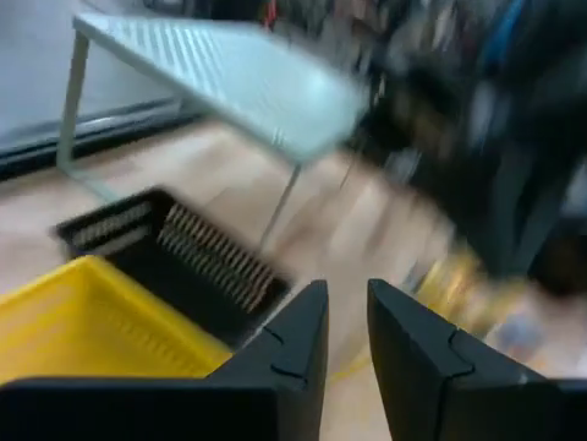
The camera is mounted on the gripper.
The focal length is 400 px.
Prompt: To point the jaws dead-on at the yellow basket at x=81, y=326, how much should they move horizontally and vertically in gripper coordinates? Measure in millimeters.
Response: Left 173 mm / down 106 mm

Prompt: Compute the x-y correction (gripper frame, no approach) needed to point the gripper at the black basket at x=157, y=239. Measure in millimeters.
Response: Left 160 mm / down 86 mm

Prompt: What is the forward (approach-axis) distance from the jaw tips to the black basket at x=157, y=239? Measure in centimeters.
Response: 25.0 cm

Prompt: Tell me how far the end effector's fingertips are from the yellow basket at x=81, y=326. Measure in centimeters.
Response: 24.5 cm

